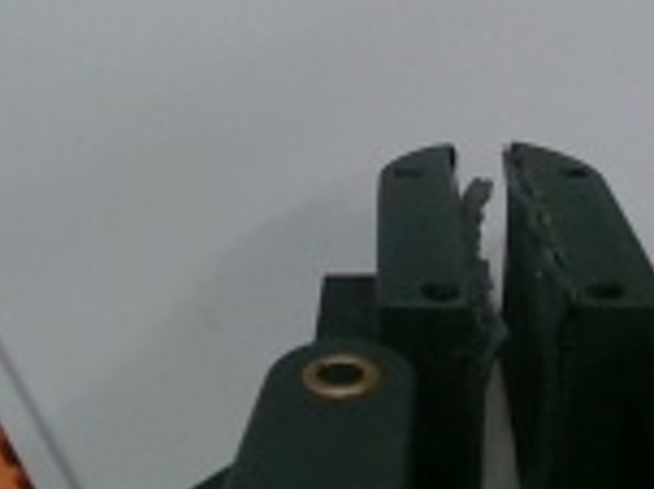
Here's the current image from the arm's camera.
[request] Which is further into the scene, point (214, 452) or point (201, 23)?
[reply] Point (201, 23)
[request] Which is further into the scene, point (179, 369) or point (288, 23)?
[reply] Point (288, 23)
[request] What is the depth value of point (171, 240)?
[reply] 0.12 metres
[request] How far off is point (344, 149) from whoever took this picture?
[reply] 0.13 metres
